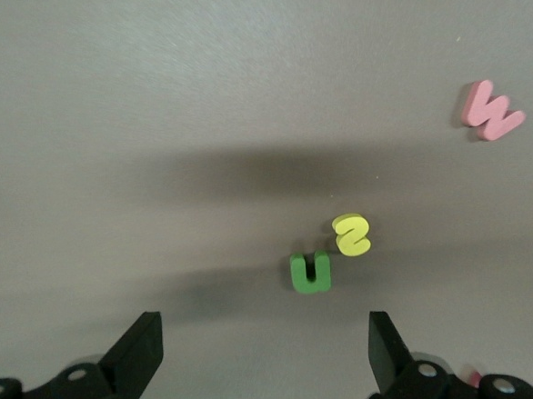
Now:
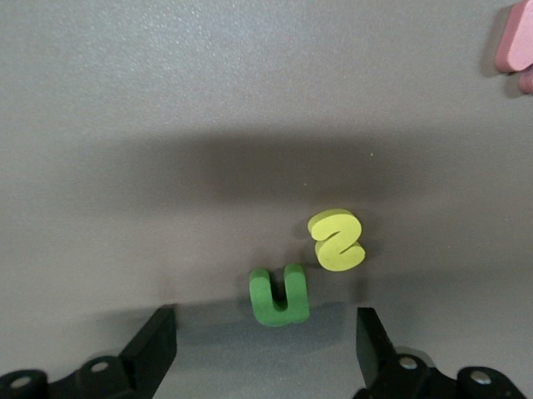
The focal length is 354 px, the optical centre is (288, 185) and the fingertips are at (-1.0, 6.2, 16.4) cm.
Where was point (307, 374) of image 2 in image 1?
[329, 329]
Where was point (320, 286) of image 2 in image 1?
[339, 266]
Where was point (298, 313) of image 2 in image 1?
[323, 284]
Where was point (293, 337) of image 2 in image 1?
[320, 301]
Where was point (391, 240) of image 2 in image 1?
[389, 235]
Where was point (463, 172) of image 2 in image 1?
[439, 190]
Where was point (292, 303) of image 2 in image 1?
[319, 277]
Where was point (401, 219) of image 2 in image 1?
[396, 221]
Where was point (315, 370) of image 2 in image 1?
[334, 326]
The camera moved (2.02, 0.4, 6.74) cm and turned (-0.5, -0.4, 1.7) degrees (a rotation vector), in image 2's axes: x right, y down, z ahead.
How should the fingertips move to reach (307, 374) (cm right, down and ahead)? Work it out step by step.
In image 1: (329, 329)
Lens distortion: small
Corrected for the turn = (329, 329) rotated by (0.5, 0.4, -1.7) degrees = (336, 324)
Shift in y = 324 - 374 = -50 px
Pixels from centre = 324 - 185 = 139 px
Depth = (focal length * move down - pixels from centre * move ahead) / shift = (354 * 0.4 - 139 * 6.74) / (-50) = (141.6 - 936.86) / (-50) = -795.26 / (-50) = 15.9 cm
Right of the camera = (x - centre x) * depth / focal length = (307 - 288) * 15.9 / 354 = 0.9 cm
Down from the camera = (y - centre y) * depth / focal length = (374 - 185) * 15.9 / 354 = 8.5 cm
Offset = (right, down, depth) - fingertips = (0.9, 8.5, 15.9) - (-1.0, 6.2, 16.4) = (1.9, 2.3, -0.5) cm
Would the fingertips close on that exact spot? no
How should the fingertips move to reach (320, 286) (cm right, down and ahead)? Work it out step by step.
In image 1: (339, 266)
Lens distortion: small
Corrected for the turn = (339, 266) rotated by (0.5, 0.4, -1.7) degrees = (344, 261)
Shift in y = 261 - 286 = -25 px
Pixels from centre = 261 - 185 = 76 px
Depth = (focal length * move down - pixels from centre * move ahead) / shift = (354 * 0.4 - 76 * 6.74) / (-25) = (141.6 - 512.24) / (-25) = -370.64 / (-25) = 14.8 cm
Right of the camera = (x - centre x) * depth / focal length = (320 - 288) * 14.8 / 354 = 1.3 cm
Down from the camera = (y - centre y) * depth / focal length = (286 - 185) * 14.8 / 354 = 4.2 cm
Offset = (right, down, depth) - fingertips = (1.3, 4.2, 14.8) - (-1.0, 6.2, 16.4) = (2.3, -2.0, -1.6) cm
Would the fingertips close on that exact spot? no
